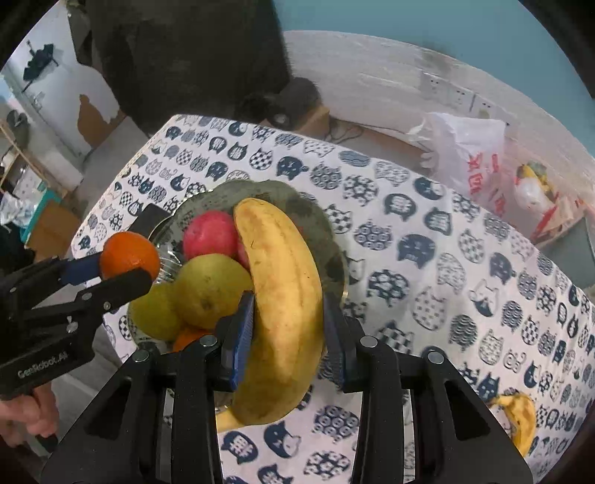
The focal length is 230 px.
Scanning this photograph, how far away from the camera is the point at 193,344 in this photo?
2.89 inches

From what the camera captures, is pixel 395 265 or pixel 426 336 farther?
pixel 395 265

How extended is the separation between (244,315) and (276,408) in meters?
0.05

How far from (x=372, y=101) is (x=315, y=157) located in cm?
58.9

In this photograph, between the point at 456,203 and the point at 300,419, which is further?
the point at 456,203

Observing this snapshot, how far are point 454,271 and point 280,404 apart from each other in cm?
20.1

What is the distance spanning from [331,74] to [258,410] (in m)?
0.89

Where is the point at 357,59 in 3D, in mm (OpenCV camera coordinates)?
(225, -583, 541)

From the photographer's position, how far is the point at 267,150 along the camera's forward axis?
1.046 ft

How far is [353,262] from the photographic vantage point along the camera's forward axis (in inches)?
8.86

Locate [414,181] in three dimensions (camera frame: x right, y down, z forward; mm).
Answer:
(149, -71, 235)

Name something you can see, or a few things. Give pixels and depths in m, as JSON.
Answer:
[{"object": "yellow banana", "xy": [283, 298], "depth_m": 0.102}]

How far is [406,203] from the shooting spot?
0.23m

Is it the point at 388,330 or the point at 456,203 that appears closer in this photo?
the point at 388,330

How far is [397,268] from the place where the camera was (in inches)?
7.91

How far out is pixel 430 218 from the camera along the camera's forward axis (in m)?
0.21

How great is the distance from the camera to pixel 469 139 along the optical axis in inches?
16.16

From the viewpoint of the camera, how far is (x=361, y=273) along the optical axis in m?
0.21
